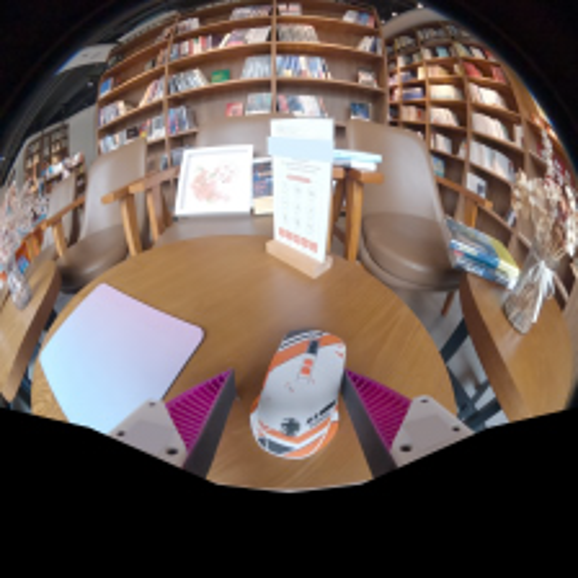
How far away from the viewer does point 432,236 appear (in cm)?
67.9

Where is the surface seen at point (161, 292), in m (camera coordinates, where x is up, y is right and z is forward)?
(-0.007, -0.183, 0.287)

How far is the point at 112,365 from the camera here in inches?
7.36

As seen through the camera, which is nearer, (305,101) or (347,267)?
(347,267)

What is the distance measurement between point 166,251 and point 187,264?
0.08 meters

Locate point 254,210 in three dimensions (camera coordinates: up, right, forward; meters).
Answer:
(0.277, -0.124, 0.767)

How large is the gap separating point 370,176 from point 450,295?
0.80m

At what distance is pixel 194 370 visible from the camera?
0.20 m

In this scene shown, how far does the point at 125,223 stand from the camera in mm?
601

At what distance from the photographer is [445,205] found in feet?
6.92

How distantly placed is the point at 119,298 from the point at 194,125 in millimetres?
1882

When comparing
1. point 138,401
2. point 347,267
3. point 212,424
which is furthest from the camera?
point 347,267

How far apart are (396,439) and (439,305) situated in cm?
124.8

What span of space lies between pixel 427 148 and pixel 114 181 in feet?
4.87

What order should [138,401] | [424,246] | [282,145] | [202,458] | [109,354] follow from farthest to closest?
[424,246] → [282,145] → [109,354] → [138,401] → [202,458]

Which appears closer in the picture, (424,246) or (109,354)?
(109,354)

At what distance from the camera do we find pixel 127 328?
0.23m

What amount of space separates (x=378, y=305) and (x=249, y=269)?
189 millimetres

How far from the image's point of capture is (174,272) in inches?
12.82

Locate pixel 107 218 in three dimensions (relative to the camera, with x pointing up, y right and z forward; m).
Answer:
(0.342, -0.890, 0.784)

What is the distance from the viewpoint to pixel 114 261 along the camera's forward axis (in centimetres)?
60.3

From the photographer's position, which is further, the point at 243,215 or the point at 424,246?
the point at 243,215

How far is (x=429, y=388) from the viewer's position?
0.18m
